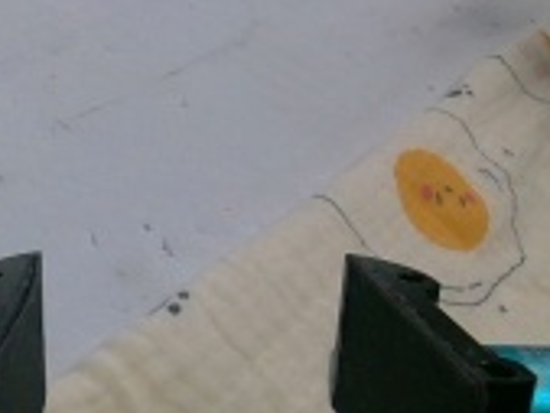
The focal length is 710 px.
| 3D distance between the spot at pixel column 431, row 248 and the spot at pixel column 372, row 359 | 146 mm |
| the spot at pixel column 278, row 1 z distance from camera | 326 mm |
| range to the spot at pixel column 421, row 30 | 349 mm |
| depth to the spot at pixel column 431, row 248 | 240 mm |
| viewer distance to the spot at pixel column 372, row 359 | 98 mm |
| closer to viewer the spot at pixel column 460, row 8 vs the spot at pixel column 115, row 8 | The spot at pixel column 115, row 8 |
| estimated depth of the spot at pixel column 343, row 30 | 325 mm |
